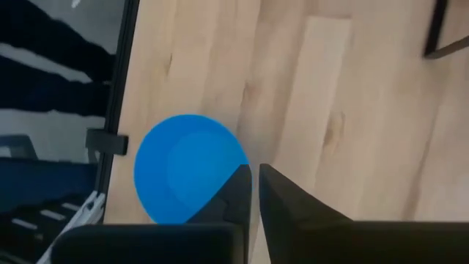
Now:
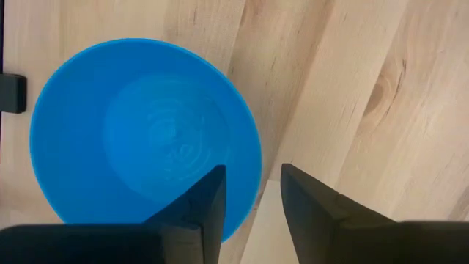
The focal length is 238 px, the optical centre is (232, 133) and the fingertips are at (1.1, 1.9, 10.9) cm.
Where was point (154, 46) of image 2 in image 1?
[194, 118]
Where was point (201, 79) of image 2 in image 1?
[220, 132]
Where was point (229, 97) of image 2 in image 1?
[234, 140]
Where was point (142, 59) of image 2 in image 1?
[189, 124]
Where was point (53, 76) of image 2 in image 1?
[145, 137]
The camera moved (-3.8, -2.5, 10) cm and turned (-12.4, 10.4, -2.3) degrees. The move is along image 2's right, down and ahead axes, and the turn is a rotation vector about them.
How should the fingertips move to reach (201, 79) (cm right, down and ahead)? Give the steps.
Match in image 1: (220, 132)
Lens distortion: small
Corrected for the turn = (220, 132) rotated by (12.4, -10.4, 2.3) degrees = (176, 77)
Disparity in x = 176 - 201 = -25 px
Pixels from centre = 176 - 232 = -56 px
Depth = (focal length * move right - pixels from centre * move ahead) / disparity = (238 * (-3.8) - (-56) * 10) / (-25) = (-904.4 - (-560)) / (-25) = -344.4 / (-25) = 13.8 cm
Right of the camera = (x - centre x) * depth / focal length = (201 - 232) * 13.8 / 238 = -1.8 cm
Down from the camera = (y - centre y) * depth / focal length = (79 - 133) * 13.8 / 238 = -3.1 cm
Offset = (right, down, depth) - fingertips = (-1.8, -3.1, 13.8) - (1.1, 1.9, 10.9) = (-2.9, -5.0, 2.9) cm
If I closed now, would that point be between the fingertips? no
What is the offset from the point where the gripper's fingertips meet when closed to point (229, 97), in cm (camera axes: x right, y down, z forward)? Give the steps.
Match in image 1: (234, 140)
Lens distortion: small
Corrected for the turn = (234, 140) rotated by (12.4, -10.4, 2.3) degrees = (191, 87)
Disparity in x = 191 - 229 = -38 px
Pixels from centre = 191 - 232 = -41 px
Depth = (focal length * move right - pixels from centre * move ahead) / disparity = (238 * (-3.8) - (-41) * 10) / (-38) = (-904.4 - (-410)) / (-38) = -494.4 / (-38) = 13.0 cm
Right of the camera = (x - centre x) * depth / focal length = (229 - 232) * 13.0 / 238 = -0.2 cm
Down from the camera = (y - centre y) * depth / focal length = (97 - 133) * 13.0 / 238 = -2.0 cm
Offset = (right, down, depth) - fingertips = (-0.2, -2.0, 13.0) - (1.1, 1.9, 10.9) = (-1.3, -3.9, 2.1) cm
If I closed now, would that point be between the fingertips? no
